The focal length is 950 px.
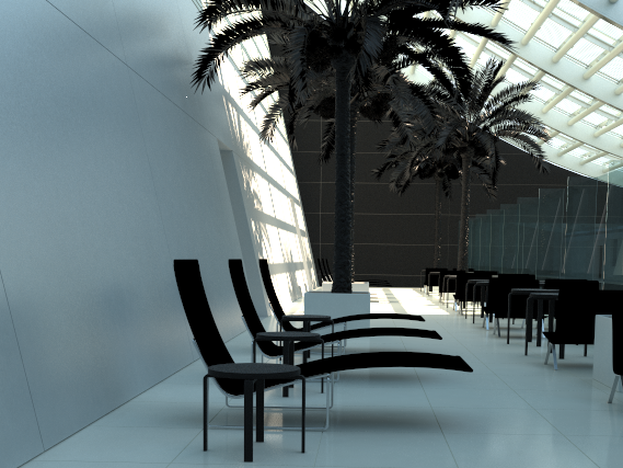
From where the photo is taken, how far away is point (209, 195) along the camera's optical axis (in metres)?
14.6

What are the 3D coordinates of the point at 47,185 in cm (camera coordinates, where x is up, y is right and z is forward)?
(33, -187, 694)

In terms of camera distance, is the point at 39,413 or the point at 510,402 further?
the point at 510,402

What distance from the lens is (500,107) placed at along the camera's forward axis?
1076 inches

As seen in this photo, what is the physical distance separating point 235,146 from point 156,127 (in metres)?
8.19

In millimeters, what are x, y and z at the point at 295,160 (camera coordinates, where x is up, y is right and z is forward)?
(2912, -661, 39763)

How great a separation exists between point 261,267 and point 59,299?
5.20m

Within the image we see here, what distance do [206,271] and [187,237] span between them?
93 cm

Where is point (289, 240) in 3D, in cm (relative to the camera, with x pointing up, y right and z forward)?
(-23, -65, 2869)

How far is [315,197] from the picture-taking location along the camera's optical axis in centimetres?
3969

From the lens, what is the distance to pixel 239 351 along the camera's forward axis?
1190 centimetres

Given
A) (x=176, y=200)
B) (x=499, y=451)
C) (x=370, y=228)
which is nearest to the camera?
(x=499, y=451)

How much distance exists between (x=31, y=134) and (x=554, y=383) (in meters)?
5.30

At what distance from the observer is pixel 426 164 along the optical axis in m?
35.9

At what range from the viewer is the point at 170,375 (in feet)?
30.5

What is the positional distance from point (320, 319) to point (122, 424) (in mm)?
4331

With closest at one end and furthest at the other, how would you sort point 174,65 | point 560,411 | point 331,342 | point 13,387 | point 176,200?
point 13,387 → point 560,411 → point 331,342 → point 176,200 → point 174,65

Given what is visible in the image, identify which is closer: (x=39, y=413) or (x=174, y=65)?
(x=39, y=413)

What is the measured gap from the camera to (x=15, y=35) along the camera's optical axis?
279 inches

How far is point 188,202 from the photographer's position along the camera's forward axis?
41.5 ft

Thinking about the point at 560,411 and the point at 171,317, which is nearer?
the point at 560,411

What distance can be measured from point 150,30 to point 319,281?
89.7ft

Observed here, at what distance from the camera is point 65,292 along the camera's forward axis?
674 cm
